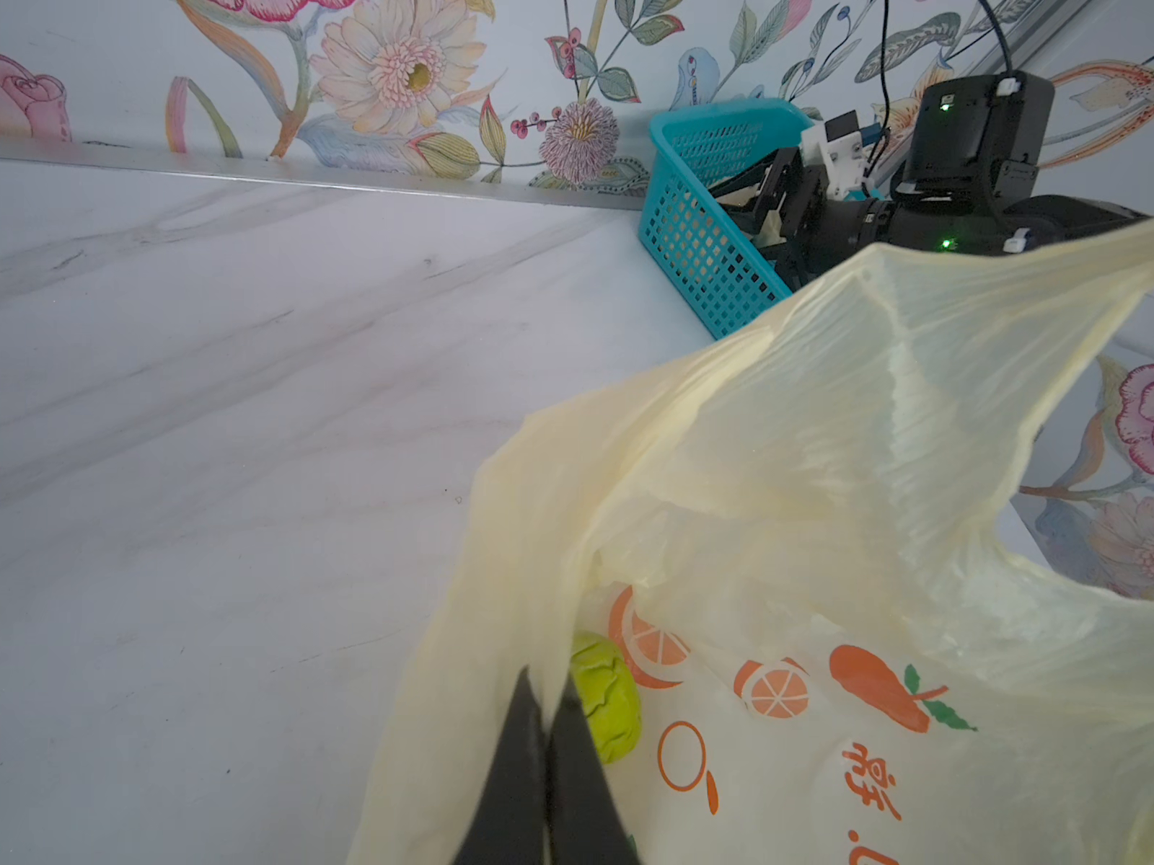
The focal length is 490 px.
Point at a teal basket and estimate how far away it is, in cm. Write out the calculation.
Pixel: (711, 139)
Opposite edges: (709, 330), (734, 101)
Size in pixels = sqrt((734 - 709)^2 + (330 - 101)^2) = 230 px
Real size ≈ 23.2 cm
Depth = focal length * real size / size in pixels = 490 * 23.2 / 230 = 49.4 cm
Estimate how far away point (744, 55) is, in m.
0.493
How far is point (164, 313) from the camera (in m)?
0.320
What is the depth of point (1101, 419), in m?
0.524
